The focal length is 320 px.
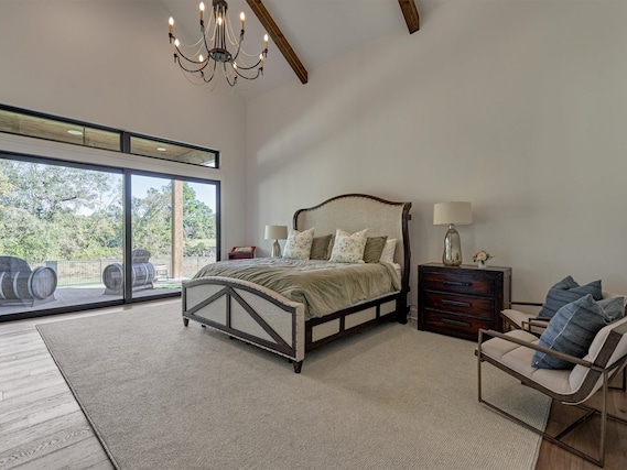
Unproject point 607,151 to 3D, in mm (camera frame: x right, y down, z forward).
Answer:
(2927, -835, 3184)

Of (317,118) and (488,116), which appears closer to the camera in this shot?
(488,116)

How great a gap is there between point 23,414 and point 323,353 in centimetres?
228

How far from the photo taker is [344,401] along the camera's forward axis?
2.24 meters

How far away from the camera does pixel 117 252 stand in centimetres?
519

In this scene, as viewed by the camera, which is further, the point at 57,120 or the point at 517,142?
the point at 57,120

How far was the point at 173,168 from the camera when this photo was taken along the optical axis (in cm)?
578

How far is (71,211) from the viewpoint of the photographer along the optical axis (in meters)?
4.75

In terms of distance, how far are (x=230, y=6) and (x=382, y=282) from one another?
5.10 meters

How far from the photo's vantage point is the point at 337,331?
127 inches

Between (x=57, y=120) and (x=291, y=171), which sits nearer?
(x=57, y=120)

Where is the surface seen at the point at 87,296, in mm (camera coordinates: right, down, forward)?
(-3542, 965, 4909)

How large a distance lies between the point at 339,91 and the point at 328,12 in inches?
44.4

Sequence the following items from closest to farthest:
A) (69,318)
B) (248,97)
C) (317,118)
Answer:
(69,318)
(317,118)
(248,97)

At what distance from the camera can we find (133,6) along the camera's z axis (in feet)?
17.4

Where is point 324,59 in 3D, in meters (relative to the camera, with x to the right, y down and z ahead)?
(0.19, -3.09, 5.57)

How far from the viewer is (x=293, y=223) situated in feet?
18.6

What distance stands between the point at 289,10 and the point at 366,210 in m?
3.41

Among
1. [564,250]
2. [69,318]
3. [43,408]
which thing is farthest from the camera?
[69,318]

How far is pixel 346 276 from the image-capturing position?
132 inches

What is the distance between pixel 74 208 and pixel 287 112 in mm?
3963

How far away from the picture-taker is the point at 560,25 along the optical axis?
3.45 m

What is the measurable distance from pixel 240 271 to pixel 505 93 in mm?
3733
